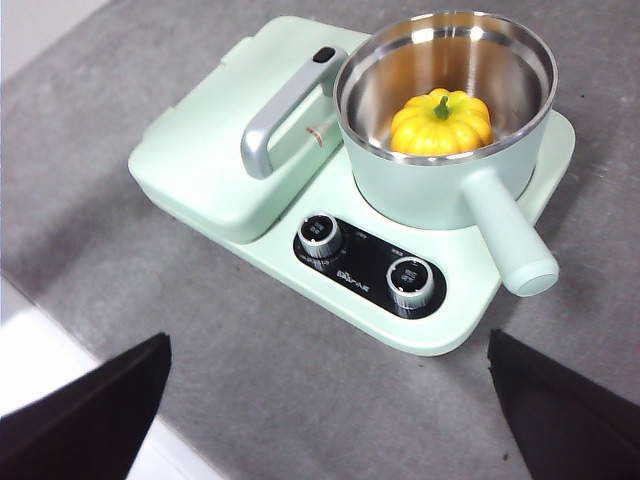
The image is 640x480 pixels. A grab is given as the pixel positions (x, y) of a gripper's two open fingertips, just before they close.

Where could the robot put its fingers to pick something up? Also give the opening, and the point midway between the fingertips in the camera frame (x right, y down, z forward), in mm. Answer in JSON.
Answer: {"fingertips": [[298, 220], [346, 260]], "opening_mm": 60, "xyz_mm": [-6, 1, 373]}

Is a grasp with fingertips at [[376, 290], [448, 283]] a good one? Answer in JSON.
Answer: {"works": true}

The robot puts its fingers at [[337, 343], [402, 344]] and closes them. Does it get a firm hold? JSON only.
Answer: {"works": false, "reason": "misses"}

